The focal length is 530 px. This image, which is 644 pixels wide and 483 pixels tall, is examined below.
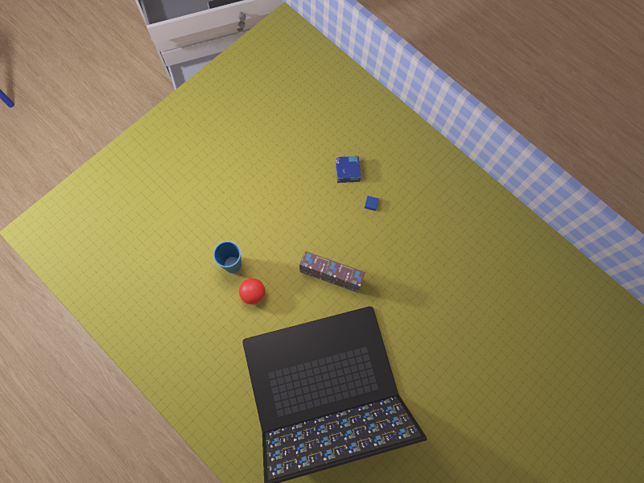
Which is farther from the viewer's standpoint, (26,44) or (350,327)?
(26,44)

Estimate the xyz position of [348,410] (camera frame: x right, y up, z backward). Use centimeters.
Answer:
(6.7, -42.4, -132.6)

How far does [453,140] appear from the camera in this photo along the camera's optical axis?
5.125 ft

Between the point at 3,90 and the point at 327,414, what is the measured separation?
2.031 meters

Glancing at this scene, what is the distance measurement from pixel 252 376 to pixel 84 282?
524 mm

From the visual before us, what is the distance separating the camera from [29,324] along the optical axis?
2027 mm

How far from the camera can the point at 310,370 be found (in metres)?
1.364

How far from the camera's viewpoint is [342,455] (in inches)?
44.96

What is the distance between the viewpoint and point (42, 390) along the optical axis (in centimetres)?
195.8

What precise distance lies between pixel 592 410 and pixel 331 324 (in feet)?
2.317

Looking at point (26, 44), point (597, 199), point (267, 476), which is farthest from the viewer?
point (26, 44)

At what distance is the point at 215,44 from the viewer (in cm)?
221.6

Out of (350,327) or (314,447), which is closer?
(314,447)

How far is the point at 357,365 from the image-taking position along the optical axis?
4.501ft

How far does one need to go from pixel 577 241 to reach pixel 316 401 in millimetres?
835

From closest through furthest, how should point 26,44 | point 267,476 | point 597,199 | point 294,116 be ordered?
point 267,476 < point 597,199 < point 294,116 < point 26,44

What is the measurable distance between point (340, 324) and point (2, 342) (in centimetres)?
140.1

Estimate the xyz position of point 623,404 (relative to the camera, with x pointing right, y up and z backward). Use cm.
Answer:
(78.0, -42.2, -137.1)

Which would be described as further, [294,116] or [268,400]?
[294,116]

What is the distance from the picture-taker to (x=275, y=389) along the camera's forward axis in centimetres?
134.9

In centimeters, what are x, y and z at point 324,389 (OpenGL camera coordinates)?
(0.7, -37.7, -135.3)

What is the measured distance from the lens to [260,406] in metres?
1.337

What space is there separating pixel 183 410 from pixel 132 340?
227 mm
